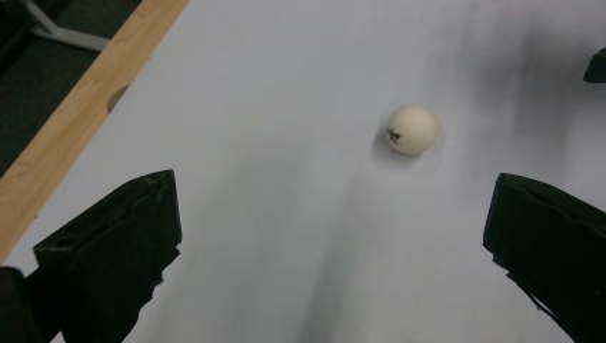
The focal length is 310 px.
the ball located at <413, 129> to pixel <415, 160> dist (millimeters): 37
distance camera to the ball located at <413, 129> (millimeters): 234
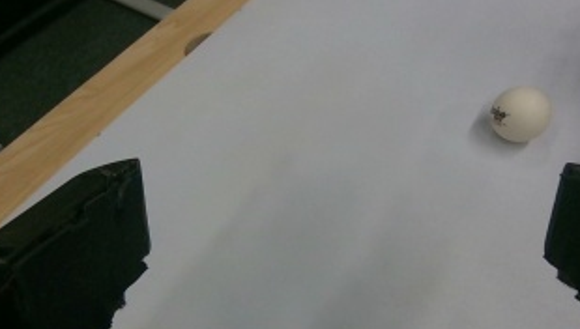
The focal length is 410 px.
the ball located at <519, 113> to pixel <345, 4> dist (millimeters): 227
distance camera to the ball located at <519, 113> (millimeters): 271
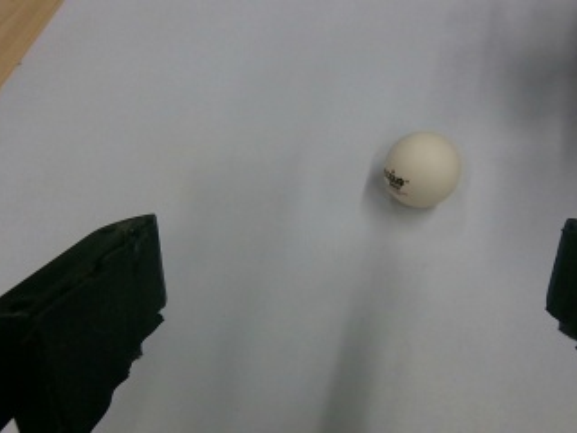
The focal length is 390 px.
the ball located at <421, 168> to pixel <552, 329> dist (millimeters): 103
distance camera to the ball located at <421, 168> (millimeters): 188
